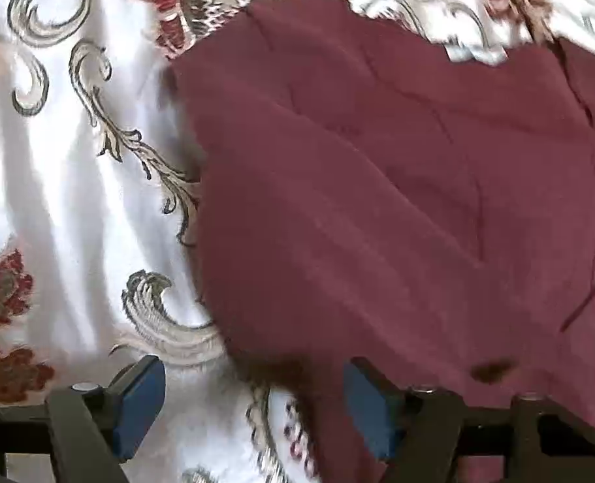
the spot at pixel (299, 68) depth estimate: 281 mm
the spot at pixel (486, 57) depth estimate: 363 mm
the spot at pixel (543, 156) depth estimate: 311 mm
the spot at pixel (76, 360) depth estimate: 176 mm
